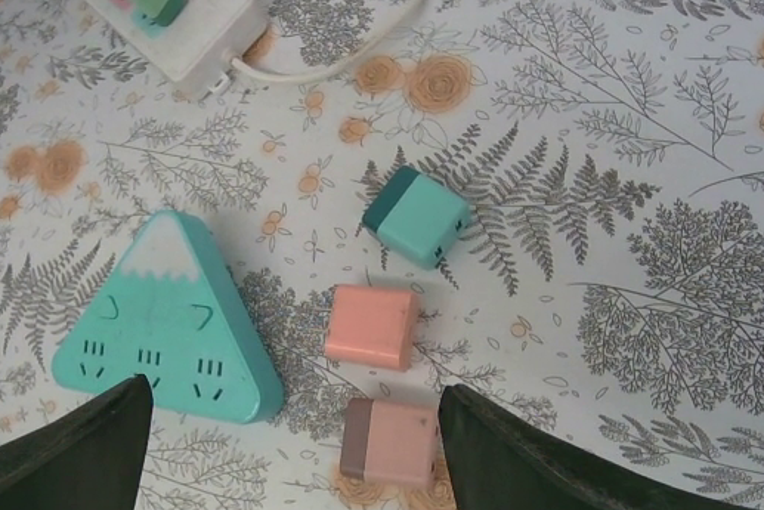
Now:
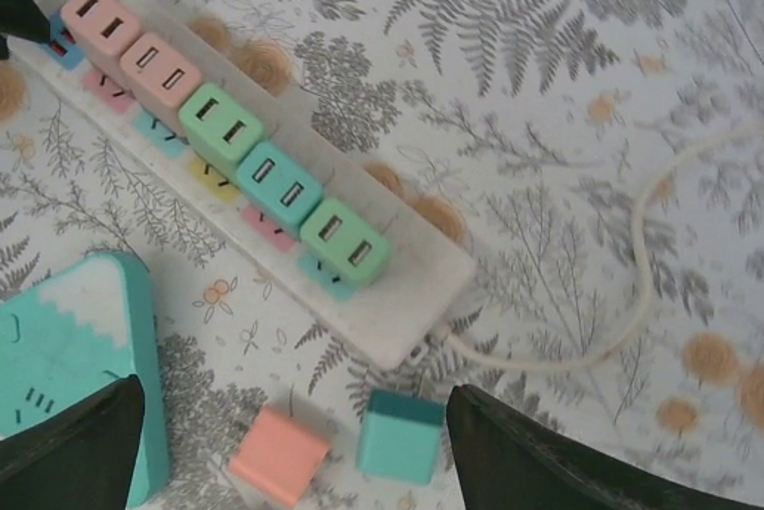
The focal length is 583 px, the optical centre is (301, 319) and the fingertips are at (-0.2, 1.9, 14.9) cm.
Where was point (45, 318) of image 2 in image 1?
[131, 286]
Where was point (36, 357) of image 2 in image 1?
[135, 321]
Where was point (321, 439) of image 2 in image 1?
[402, 290]
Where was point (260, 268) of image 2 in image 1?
[301, 184]
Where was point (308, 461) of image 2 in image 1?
[395, 313]
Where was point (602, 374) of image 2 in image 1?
[674, 119]
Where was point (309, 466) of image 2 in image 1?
[398, 316]
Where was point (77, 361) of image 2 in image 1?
[166, 309]
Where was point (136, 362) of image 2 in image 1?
[213, 287]
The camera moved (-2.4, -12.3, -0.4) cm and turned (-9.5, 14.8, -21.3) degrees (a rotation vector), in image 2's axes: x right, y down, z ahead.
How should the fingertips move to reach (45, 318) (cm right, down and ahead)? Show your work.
In image 1: (131, 286)
Lens distortion: small
Without the rotation = (131, 286) rotated by (9.5, -14.8, 21.3) degrees = (-8, 79)
Disparity in y = 79 − 318 = -239 px
Pixels from centre = 79 − 319 = -240 px
Depth = (focal length × move down − pixels from centre × move ahead) ÷ disparity = (583 × (-12.3) − (-240) × (-0.4)) ÷ (-239) = (-7170.9 − 96) ÷ (-239) = -7266.9 ÷ (-239) = 30.4 cm
Right of the camera ≈ -13.5 cm
Down from the camera ≈ -0.1 cm
Offset = (right, down, depth) − fingertips = (-13.5, -0.1, 30.4) − (-0.2, 1.9, 14.9) = (-13.3, -2.0, 15.5) cm
Would closing now pinch that exact spot? no
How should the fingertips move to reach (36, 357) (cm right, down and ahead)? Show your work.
In image 1: (135, 321)
Lens distortion: small
Without the rotation = (135, 321) rotated by (9.5, -14.8, 21.3) degrees = (-16, 120)
Disparity in y = 120 − 357 = -237 px
Pixels from centre = 120 − 319 = -199 px
Depth = (focal length × move down − pixels from centre × move ahead) ÷ disparity = (583 × (-12.3) − (-199) × (-0.4)) ÷ (-237) = (-7170.9 − 79.6) ÷ (-237) = -7250.5 ÷ (-237) = 30.6 cm
Right of the camera = (x − centre x) × depth ÷ focal length = (36 − 301) × 30.6 ÷ 583 = -13.9 cm
Down from the camera = (y − centre y) × depth ÷ focal length = (357 − 319) × 30.6 ÷ 583 = 2.0 cm
Offset = (right, down, depth) − fingertips = (-13.9, 2.0, 30.6) − (-0.2, 1.9, 14.9) = (-13.7, 0.1, 15.7) cm
Would closing now pinch that exact spot? no
